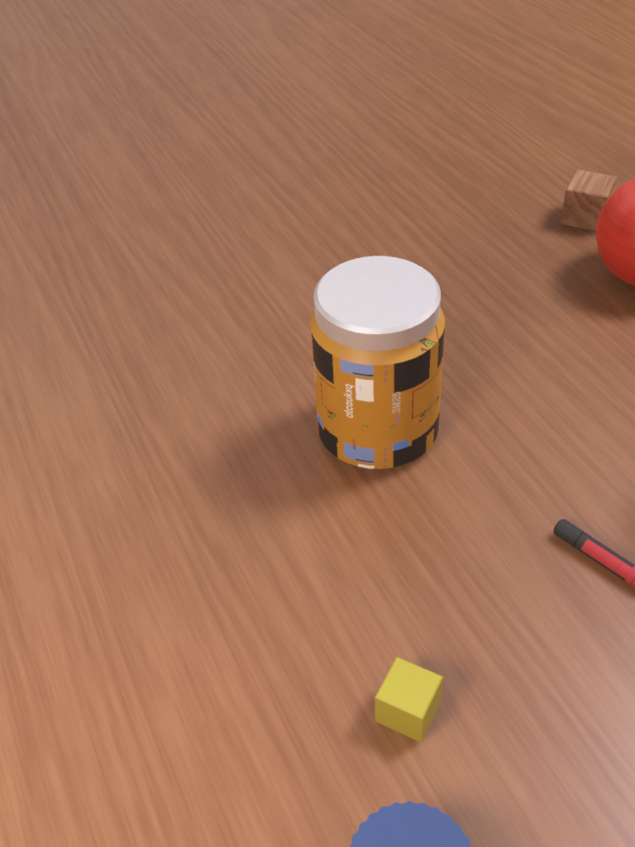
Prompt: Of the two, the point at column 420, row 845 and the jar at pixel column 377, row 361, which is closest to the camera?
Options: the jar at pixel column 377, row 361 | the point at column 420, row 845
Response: the point at column 420, row 845

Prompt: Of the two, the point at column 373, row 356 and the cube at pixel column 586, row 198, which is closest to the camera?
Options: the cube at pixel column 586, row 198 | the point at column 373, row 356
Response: the point at column 373, row 356

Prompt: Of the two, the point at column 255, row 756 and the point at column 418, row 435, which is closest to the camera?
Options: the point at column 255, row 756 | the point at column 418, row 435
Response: the point at column 255, row 756

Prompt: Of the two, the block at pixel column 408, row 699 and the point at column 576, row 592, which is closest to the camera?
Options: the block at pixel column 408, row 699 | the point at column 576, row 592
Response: the block at pixel column 408, row 699

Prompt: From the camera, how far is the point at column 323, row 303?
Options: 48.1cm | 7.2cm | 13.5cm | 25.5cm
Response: 48.1cm

